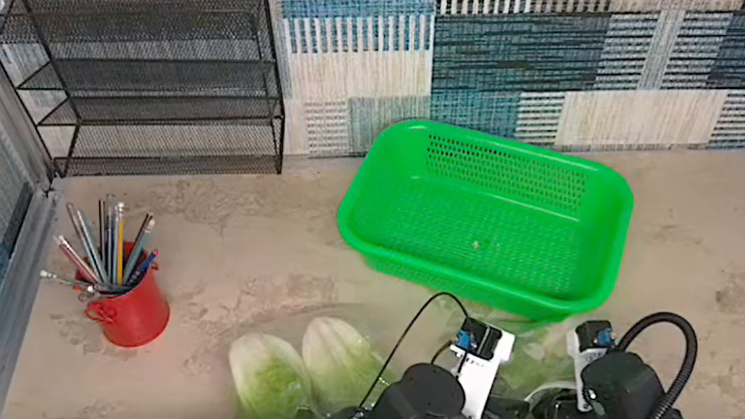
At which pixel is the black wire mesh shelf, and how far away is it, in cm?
(124, 61), 111.4 cm
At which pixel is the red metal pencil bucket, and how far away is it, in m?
(132, 319), 1.039 m
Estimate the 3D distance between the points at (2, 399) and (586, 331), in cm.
73.7
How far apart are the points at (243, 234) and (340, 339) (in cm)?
29.7
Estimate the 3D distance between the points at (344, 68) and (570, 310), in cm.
48.6
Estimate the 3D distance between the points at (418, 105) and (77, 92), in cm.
51.9
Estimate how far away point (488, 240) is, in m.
1.117
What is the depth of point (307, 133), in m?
1.219
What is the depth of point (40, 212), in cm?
122.9
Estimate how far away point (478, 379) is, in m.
0.709
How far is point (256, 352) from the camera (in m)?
0.920
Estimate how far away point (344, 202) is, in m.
1.061
